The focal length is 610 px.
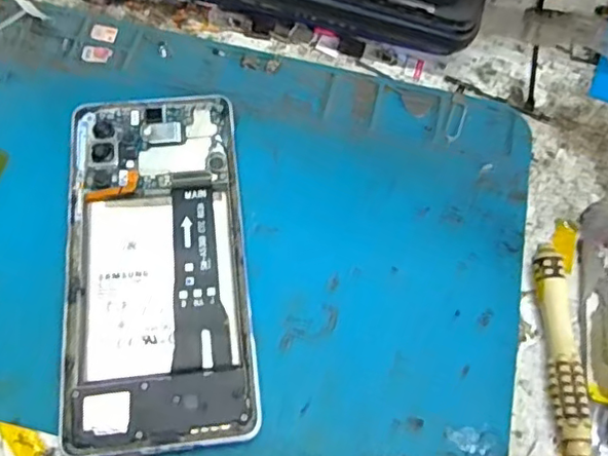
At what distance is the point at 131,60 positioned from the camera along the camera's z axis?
0.31 meters

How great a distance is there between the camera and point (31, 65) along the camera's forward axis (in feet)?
1.01

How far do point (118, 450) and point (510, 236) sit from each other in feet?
0.61

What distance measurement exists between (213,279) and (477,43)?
19.1 cm

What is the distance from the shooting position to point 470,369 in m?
0.25

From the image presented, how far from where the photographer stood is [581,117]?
1.017 ft

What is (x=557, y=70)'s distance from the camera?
12.68 inches

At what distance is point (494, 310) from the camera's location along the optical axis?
0.26 meters

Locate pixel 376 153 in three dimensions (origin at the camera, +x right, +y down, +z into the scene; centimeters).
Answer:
(3.5, -3.6, 29.6)

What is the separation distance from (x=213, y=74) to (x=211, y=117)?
3.2cm

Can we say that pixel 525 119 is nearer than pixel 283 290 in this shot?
No

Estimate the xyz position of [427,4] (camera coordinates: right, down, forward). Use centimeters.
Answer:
(5.7, -10.2, 28.0)

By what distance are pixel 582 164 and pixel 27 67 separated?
0.911 feet

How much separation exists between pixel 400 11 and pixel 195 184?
0.12 meters

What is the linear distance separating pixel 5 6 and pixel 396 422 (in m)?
0.28

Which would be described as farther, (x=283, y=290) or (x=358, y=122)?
(x=358, y=122)

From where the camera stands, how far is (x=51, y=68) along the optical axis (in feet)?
1.01

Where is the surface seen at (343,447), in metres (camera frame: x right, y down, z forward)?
(0.015, 0.085, 0.235)

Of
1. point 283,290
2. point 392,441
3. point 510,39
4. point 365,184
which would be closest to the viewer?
point 392,441

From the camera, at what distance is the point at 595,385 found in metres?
0.24

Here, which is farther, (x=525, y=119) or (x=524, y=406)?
(x=525, y=119)

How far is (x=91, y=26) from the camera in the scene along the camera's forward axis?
1.046 feet

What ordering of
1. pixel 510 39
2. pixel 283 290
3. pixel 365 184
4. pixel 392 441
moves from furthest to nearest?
pixel 510 39
pixel 365 184
pixel 283 290
pixel 392 441
